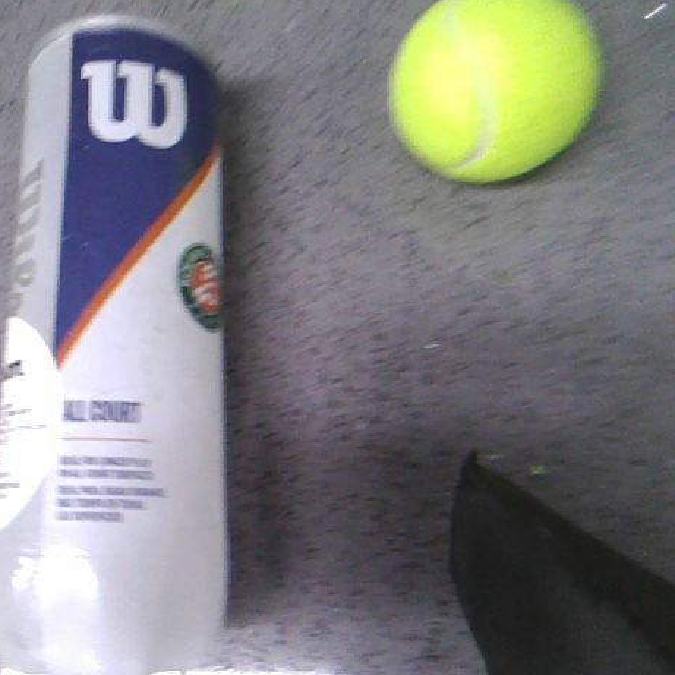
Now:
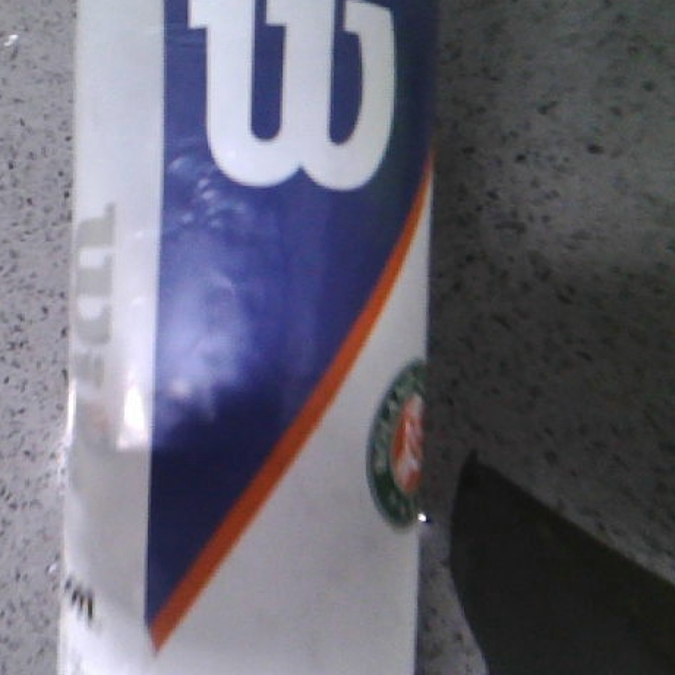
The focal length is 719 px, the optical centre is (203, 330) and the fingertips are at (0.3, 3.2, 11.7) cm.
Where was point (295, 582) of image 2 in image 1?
[135, 327]
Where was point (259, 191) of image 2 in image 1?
[114, 144]
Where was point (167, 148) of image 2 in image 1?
[68, 128]
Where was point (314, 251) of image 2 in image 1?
[143, 172]
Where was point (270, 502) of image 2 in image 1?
[120, 287]
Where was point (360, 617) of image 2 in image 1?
[175, 356]
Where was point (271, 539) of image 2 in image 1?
[121, 305]
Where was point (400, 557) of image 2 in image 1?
[201, 339]
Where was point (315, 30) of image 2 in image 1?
[143, 78]
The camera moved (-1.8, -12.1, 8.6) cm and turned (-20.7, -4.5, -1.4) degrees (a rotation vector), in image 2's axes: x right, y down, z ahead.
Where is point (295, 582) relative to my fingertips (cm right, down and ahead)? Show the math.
Same point in image 1: (135, 327)
Lens distortion: small
With the camera's turn undone = (135, 327) rotated by (20.7, 4.5, 1.4) degrees = (193, 54)
Disparity in y = 54 − 582 = -528 px
Pixels from centre = 54 − 330 = -276 px
Depth = (focal length × move down − pixels from centre × move ahead) / disparity = (719 × (-12.1) − (-276) × 8.6) / (-528) = (-8699.9 − (-2373.6)) / (-528) = -6326.3 / (-528) = 12.0 cm
Right of the camera = (x − centre x) × depth / focal length = (295 − 203) × 12.0 / 719 = 1.5 cm
Down from the camera = (y − centre y) × depth / focal length = (582 − 330) × 12.0 / 719 = 4.2 cm
Offset = (right, down, depth) − fingertips = (1.5, 4.2, 12.0) − (0.3, 3.2, 11.7) = (1.2, 1.0, 0.3) cm
If I closed now, would that point be between the fingertips? maybe
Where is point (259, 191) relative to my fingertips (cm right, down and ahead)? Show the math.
Same point in image 1: (114, 144)
Lens distortion: small
With the camera's turn undone = (114, 144) rotated by (20.7, 4.5, 1.4) degrees = (169, -177)
Disparity in y = -177 − 191 = -368 px
Pixels from centre = -177 − 330 = -507 px
Depth = (focal length × move down − pixels from centre × move ahead) / disparity = (719 × (-12.1) − (-507) × 8.6) / (-368) = (-8699.9 − (-4360.2)) / (-368) = -4339.7 / (-368) = 11.8 cm
Right of the camera = (x − centre x) × depth / focal length = (259 − 203) × 11.8 / 719 = 0.9 cm
Down from the camera = (y − centre y) × depth / focal length = (191 − 330) × 11.8 / 719 = -2.3 cm
Offset = (right, down, depth) − fingertips = (0.9, -2.3, 11.8) − (0.3, 3.2, 11.7) = (0.6, -5.5, 0.1) cm
If I closed now, would that point be between the fingertips? no
